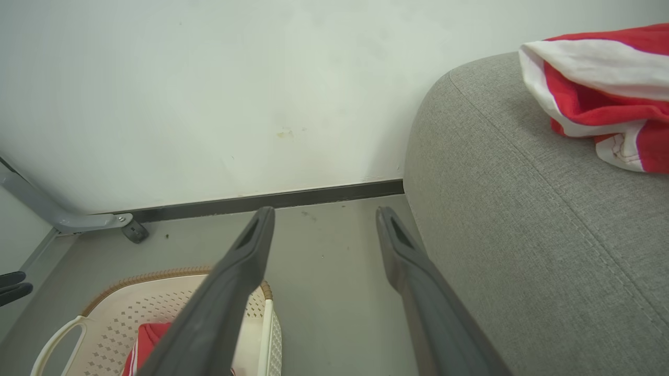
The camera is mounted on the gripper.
Measured from the camera, the closer of the basket near (130, 308) and the seat near (522, 209) is the seat.
Measured from the camera, the closer of the point at (248, 79) and the point at (545, 304) is the point at (545, 304).
Measured from the camera, the closer of the point at (173, 241) and the shorts near (601, 89) is the shorts near (601, 89).
Measured from the camera, the closer of the point at (93, 276) and the point at (560, 170) is the point at (560, 170).
Measured from the camera, the closer of the point at (519, 214) and the point at (300, 142) is the point at (519, 214).
The distance separating the point at (519, 214) and the seat near (522, 209) is roughly 5 mm.
In the real scene, the shorts near (601, 89) and the basket near (130, 308) are separated by 627 mm, point to point.
